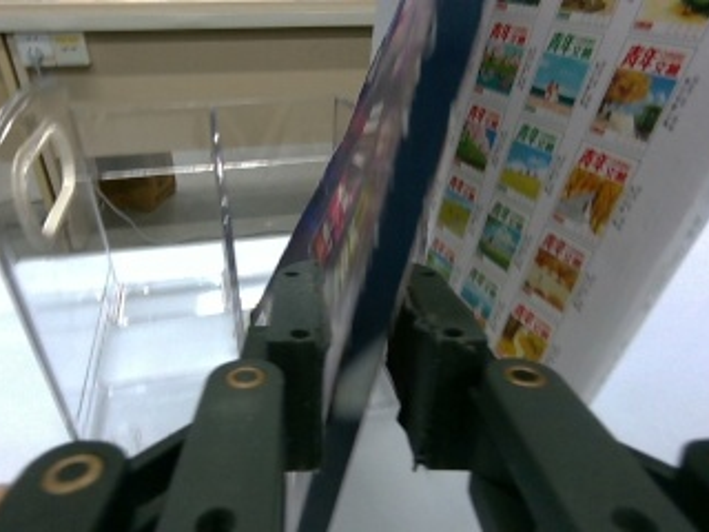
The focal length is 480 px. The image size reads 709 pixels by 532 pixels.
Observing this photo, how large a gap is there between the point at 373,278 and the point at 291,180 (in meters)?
2.094

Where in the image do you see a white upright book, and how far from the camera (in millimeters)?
[566, 156], 199 millimeters

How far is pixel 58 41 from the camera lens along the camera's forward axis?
47.46 inches

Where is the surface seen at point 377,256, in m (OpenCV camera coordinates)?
(0.003, -0.002, 0.075)

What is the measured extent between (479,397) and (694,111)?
0.457 feet

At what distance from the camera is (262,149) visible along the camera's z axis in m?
0.300

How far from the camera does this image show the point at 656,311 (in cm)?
34.2

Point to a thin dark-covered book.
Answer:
(379,200)

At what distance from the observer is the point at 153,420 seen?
23.7 centimetres

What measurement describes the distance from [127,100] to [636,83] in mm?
1451

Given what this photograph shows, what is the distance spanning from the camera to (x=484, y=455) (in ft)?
0.248

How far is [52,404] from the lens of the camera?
24.4 cm

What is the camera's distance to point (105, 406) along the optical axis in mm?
241

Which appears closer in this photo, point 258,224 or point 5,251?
point 5,251

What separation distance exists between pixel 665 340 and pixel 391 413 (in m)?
0.189

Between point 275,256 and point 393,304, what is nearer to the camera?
point 393,304

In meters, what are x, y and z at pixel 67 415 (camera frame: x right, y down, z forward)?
(-0.123, 0.064, 0.196)

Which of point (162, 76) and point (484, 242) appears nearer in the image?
point (484, 242)

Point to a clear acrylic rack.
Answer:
[72, 253]

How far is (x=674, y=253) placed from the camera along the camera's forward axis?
0.175 m
